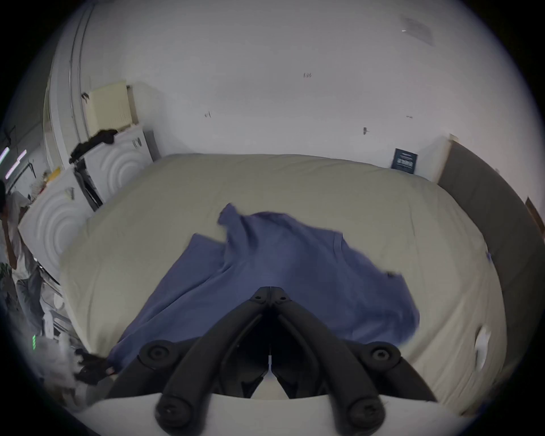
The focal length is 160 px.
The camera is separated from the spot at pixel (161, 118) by 0.94 metres.
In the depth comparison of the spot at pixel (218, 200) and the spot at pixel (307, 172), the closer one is the spot at pixel (218, 200).
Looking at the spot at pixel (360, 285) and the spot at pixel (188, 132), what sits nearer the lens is the spot at pixel (360, 285).
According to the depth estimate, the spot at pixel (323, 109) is 0.73 metres from the camera.
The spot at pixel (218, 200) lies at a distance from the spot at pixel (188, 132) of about 0.85 metres.
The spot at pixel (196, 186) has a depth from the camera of 0.63 metres.
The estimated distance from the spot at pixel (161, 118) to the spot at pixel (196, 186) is 0.94 metres.
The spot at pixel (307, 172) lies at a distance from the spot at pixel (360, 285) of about 0.53 metres.
